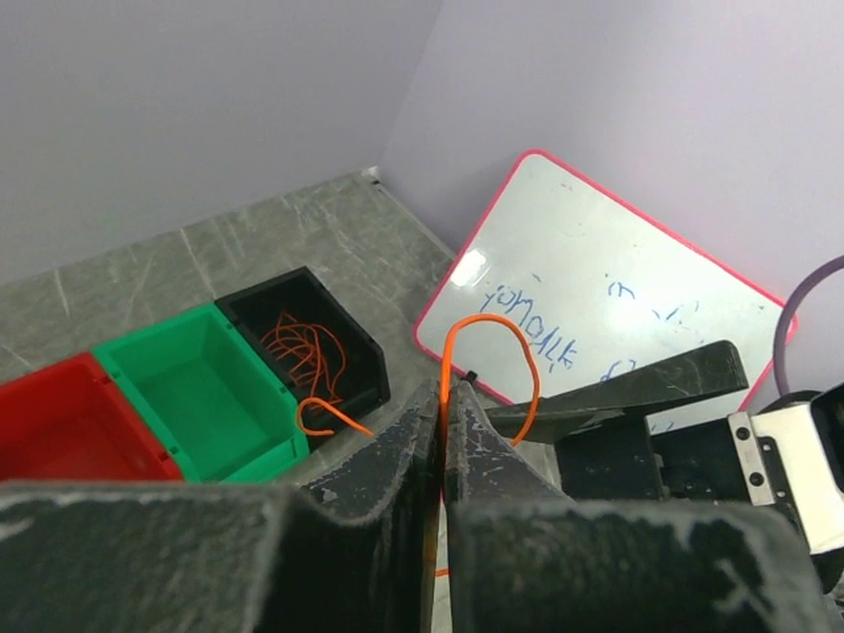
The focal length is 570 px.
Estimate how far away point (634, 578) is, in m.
0.031
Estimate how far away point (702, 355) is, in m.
0.247
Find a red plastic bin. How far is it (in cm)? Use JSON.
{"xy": [50, 427], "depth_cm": 51.7}
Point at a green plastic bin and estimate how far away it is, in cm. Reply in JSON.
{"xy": [214, 402], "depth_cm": 59.9}
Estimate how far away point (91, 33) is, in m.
0.477
